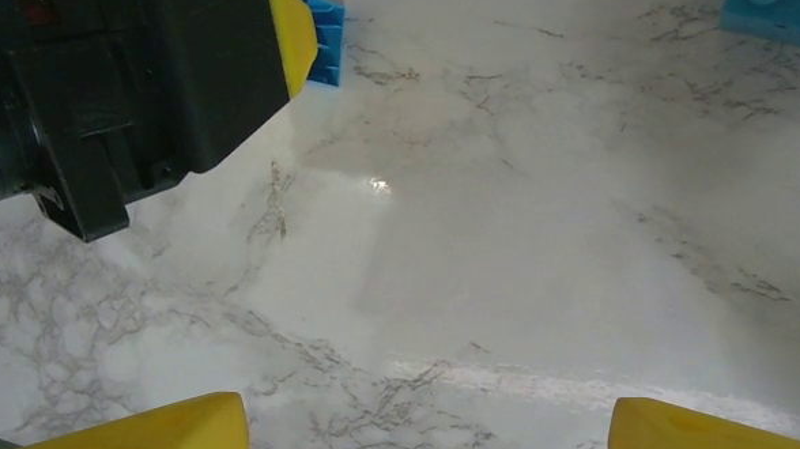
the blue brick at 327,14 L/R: Left
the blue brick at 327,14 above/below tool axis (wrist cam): 2 inches up
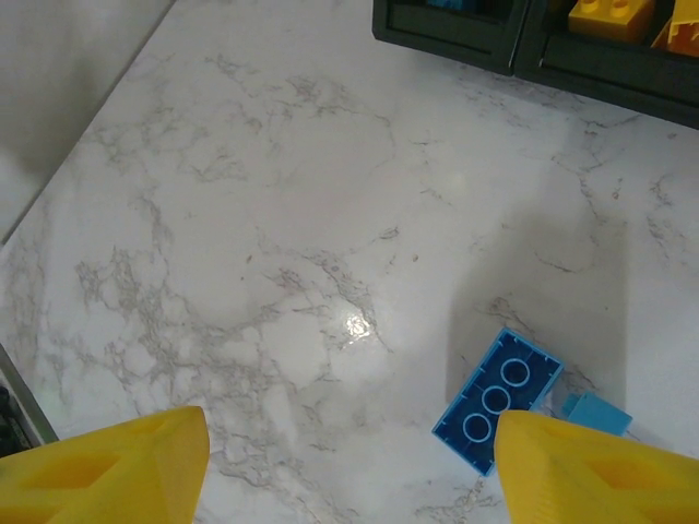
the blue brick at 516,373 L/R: Right
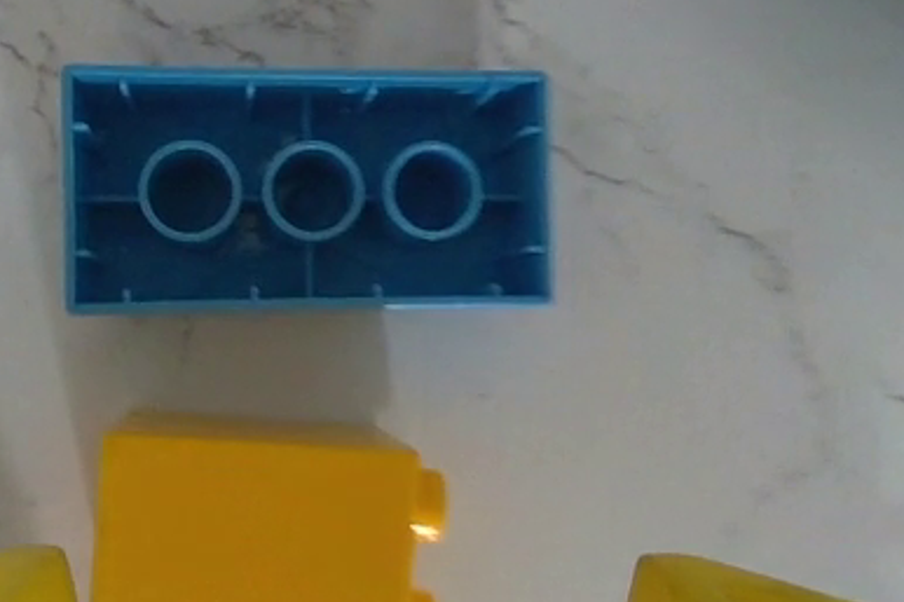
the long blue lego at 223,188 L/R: Left
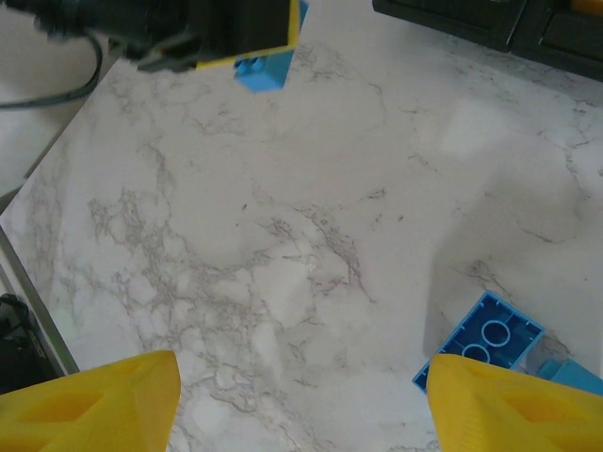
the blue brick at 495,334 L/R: Right
